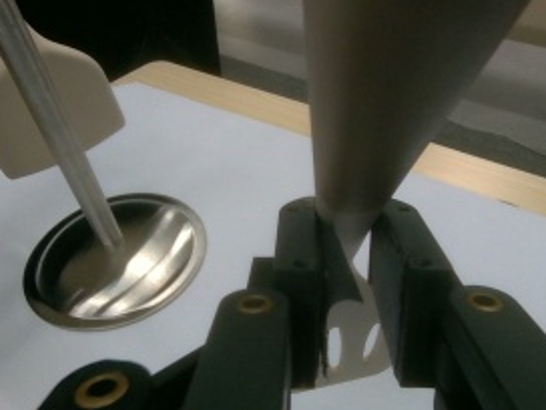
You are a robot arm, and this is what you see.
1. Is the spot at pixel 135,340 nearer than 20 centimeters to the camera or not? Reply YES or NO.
NO
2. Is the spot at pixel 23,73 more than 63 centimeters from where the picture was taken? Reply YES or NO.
NO
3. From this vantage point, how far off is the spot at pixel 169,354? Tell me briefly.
Around 31.1 centimeters.
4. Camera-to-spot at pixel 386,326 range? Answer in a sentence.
The camera is 8.5 centimeters from the spot at pixel 386,326.
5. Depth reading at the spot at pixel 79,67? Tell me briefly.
30.9 centimeters.
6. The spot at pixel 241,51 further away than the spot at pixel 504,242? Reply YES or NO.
YES
